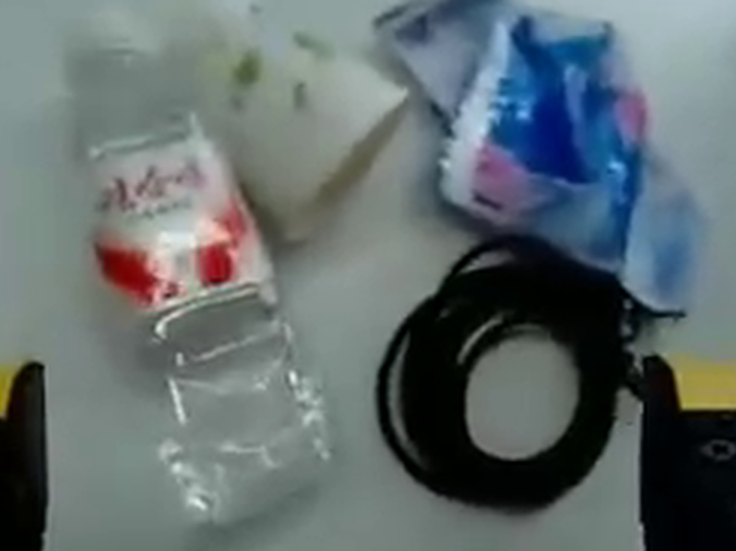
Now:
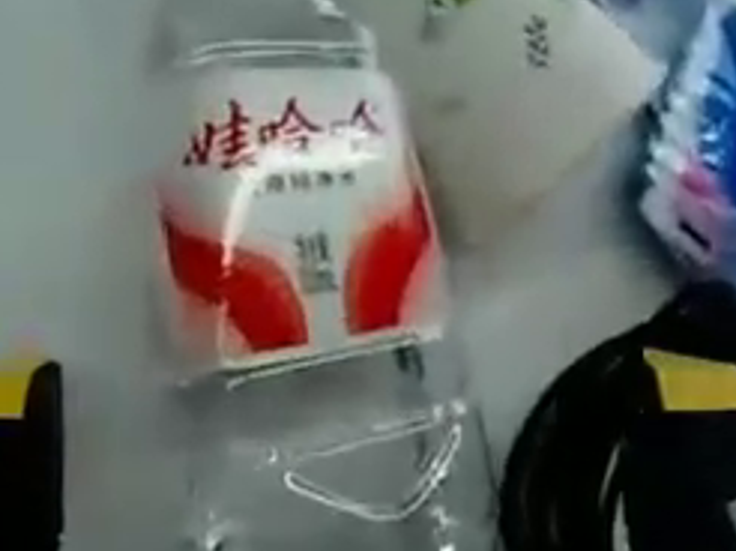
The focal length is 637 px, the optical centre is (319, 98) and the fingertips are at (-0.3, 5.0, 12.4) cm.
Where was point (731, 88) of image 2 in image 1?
[517, 84]
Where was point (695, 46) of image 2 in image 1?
[486, 58]
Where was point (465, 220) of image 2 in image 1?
[283, 223]
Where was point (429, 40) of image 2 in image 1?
[238, 110]
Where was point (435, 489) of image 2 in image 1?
[304, 405]
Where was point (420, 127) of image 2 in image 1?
[240, 168]
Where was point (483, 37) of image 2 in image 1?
[268, 103]
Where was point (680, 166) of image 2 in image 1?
[470, 154]
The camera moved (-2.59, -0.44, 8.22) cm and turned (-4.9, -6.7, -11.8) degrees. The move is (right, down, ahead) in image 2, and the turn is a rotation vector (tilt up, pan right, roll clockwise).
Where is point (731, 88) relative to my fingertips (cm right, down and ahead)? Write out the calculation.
Match in image 1: (517, 84)
Lens distortion: too large to triangulate
Depth ≈ 21.8 cm
Right of the camera ≈ 16.6 cm
Down from the camera ≈ -0.4 cm
Offset = (right, down, depth) - fingertips = (16.6, -0.4, 21.8) - (-0.3, 5.0, 12.4) = (16.9, -5.4, 9.4) cm
Between the fingers? no
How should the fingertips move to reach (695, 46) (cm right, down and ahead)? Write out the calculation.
Match in image 1: (486, 58)
Lens distortion: too large to triangulate
Depth ≈ 22.8 cm
Right of the camera ≈ 15.4 cm
Down from the camera ≈ -2.1 cm
Offset = (right, down, depth) - fingertips = (15.4, -2.1, 22.8) - (-0.3, 5.0, 12.4) = (15.7, -7.1, 10.4) cm
Between the fingers? no
